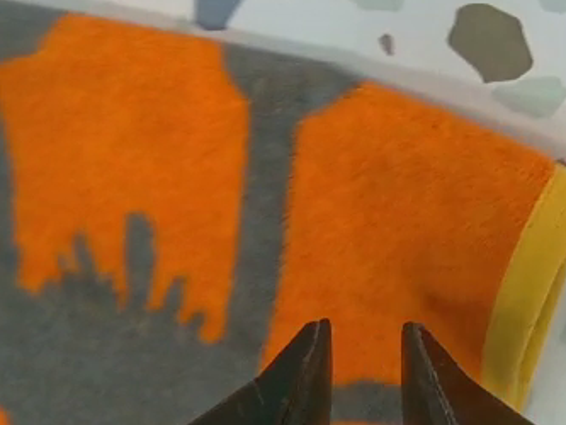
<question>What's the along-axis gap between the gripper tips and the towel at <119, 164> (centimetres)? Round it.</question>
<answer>6</answer>
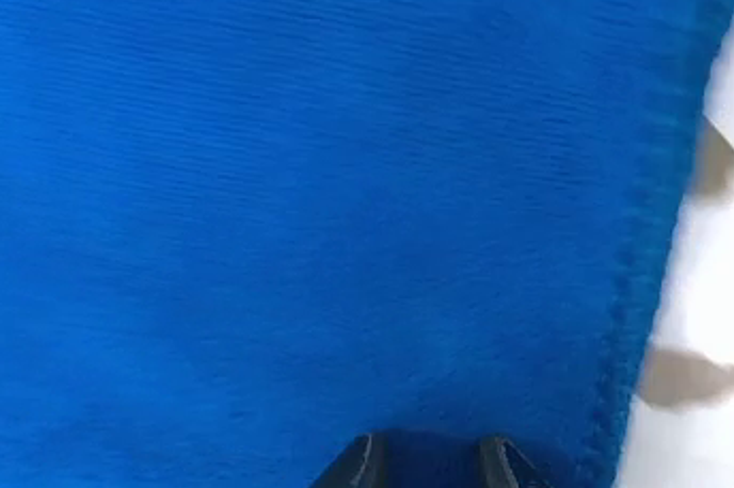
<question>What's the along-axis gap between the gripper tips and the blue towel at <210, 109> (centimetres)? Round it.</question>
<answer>4</answer>
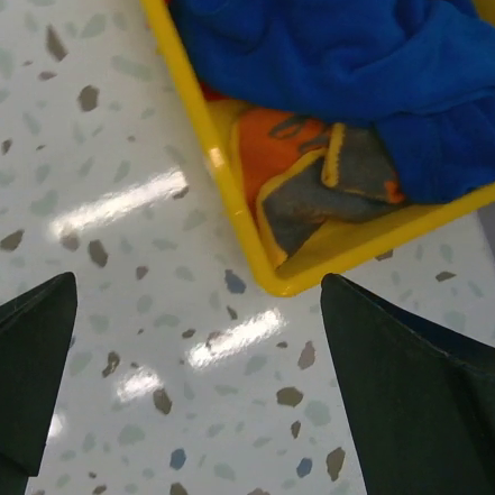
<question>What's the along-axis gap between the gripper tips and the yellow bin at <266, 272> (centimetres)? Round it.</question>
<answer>8</answer>
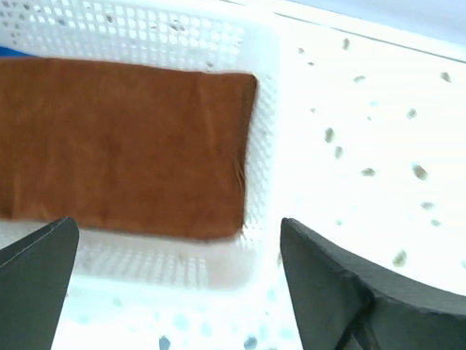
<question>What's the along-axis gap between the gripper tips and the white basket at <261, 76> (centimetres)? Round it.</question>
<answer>21</answer>
